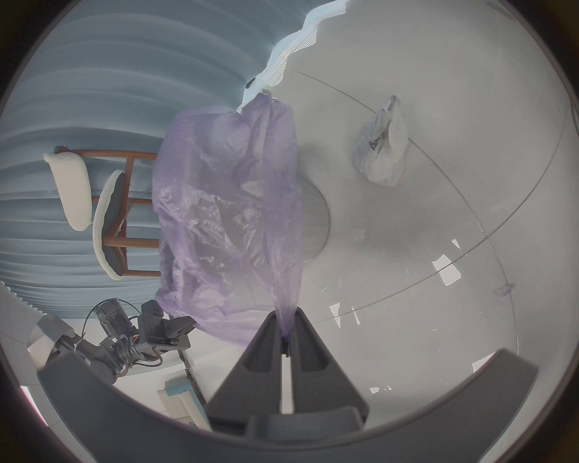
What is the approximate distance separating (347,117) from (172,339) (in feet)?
1.605

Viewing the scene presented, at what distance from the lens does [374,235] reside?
0.222 meters

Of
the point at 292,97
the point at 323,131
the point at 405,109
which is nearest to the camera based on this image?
the point at 405,109

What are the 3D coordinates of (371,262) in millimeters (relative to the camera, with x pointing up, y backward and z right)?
(-49, -225, 129)

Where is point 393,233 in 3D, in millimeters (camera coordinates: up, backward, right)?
(-2, -202, 153)

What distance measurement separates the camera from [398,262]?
0.644 feet

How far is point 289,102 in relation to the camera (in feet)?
1.124

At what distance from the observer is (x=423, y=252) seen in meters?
0.172

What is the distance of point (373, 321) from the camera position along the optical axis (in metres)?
0.215

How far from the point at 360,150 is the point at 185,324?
37.8 centimetres

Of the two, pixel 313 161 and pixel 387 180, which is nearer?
pixel 387 180

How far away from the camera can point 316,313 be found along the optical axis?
0.295 metres

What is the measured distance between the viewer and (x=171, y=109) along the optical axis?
0.401 meters

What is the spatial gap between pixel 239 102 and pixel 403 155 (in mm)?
582

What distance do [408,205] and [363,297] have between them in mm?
159

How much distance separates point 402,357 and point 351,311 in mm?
121

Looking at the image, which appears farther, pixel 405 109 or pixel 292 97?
pixel 292 97

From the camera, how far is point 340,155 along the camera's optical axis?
0.845 feet

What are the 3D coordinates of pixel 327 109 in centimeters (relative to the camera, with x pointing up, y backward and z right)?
(25.3, -26.7, 8.1)

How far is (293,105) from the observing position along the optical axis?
0.332 m

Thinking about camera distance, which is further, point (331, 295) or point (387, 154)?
point (331, 295)

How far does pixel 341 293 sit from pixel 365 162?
0.218m

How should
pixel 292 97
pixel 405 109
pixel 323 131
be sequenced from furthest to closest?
pixel 292 97
pixel 323 131
pixel 405 109
